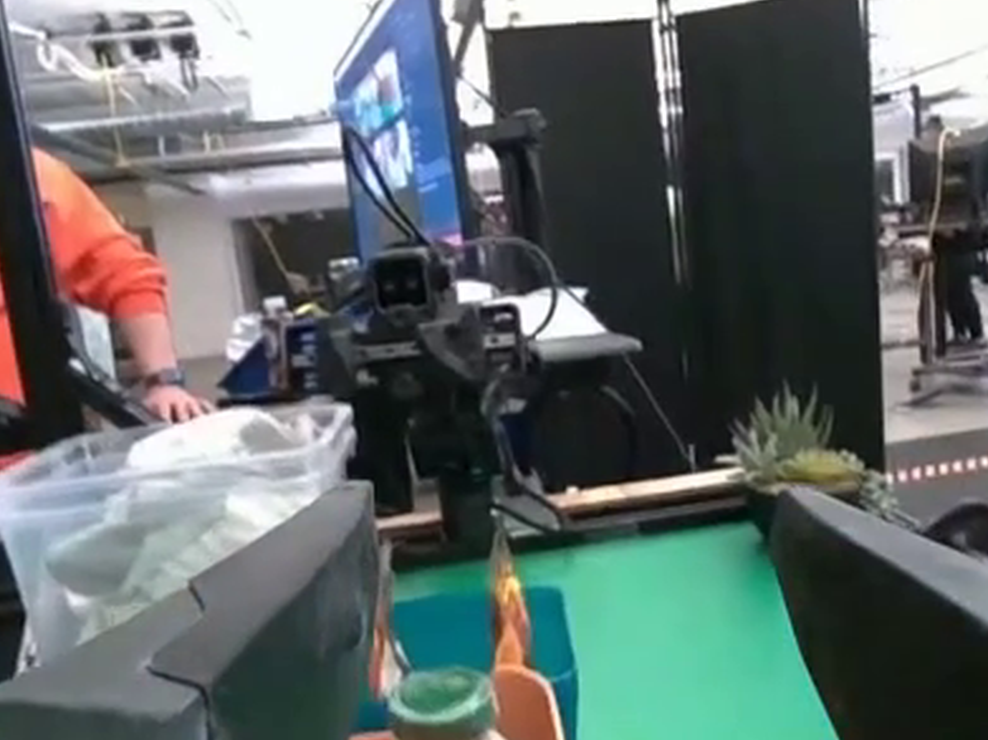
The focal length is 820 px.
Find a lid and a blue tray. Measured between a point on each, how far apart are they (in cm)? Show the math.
Lid: at (440, 700), depth ≈ 33.9 cm
Blue tray: at (440, 622), depth ≈ 54.9 cm
Offset in the image plane ≈ 3.4 cm
Depth offset = 54.9 - 33.9 = 21.0 cm
Distance = sqrt(offset in the image plane^2 + depth offset^2) = sqrt(3.4^2 + 21.0^2) = 21.3 cm
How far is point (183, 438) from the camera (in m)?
0.604
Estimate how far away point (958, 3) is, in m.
4.512
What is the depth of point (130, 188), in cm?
455.4
